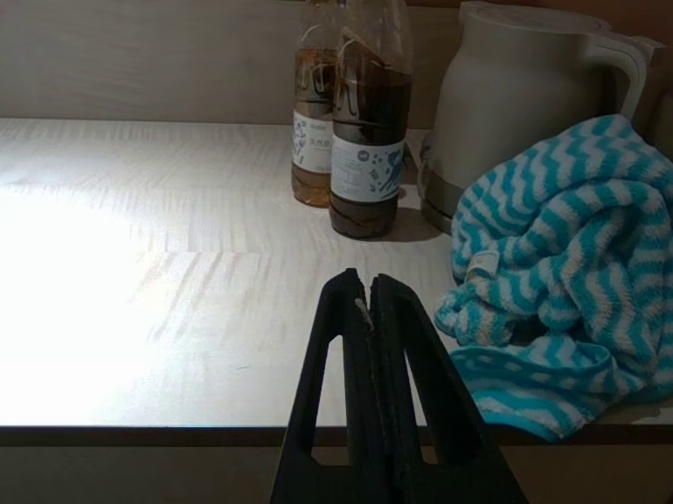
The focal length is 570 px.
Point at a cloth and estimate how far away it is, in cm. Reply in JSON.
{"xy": [583, 230], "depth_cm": 36.3}
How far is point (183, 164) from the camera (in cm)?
64.4
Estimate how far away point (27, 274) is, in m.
0.460
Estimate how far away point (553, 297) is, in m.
0.368
